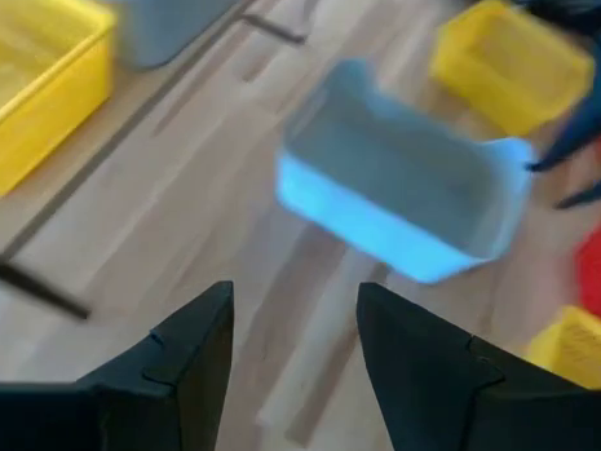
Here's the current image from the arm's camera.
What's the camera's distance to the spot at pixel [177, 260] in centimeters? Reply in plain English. Along the camera's viewing axis, the spot at pixel [177, 260] is 36.7 cm out.
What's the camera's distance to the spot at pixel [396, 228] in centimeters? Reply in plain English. Along the camera's viewing axis, the spot at pixel [396, 228] is 34.3 cm out.
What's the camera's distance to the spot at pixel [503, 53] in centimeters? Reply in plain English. Along the camera's viewing axis, the spot at pixel [503, 53] is 54.0 cm out.
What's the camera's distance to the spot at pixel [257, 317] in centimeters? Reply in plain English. Along the camera's viewing axis, the spot at pixel [257, 317] is 35.7 cm out.
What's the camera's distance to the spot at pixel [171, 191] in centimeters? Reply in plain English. Along the camera's viewing axis, the spot at pixel [171, 191] is 39.6 cm out.
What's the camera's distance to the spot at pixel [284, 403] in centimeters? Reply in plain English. Along the camera's viewing axis, the spot at pixel [284, 403] is 33.0 cm out.
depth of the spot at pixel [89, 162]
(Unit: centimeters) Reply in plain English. The spot at pixel [89, 162] appears at a camera distance of 23.3 cm.
